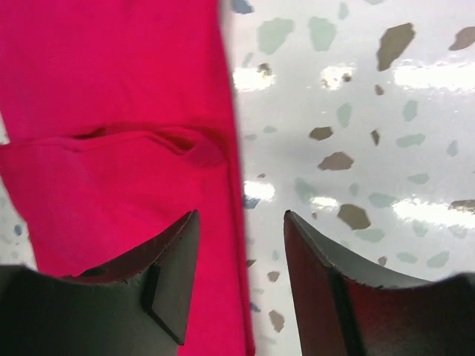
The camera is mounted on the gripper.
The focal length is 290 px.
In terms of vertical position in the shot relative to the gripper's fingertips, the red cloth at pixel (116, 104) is further up.
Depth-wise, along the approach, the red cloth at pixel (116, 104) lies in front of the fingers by 10.7 centimeters.
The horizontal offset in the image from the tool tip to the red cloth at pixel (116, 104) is 9.6 centimeters to the left.
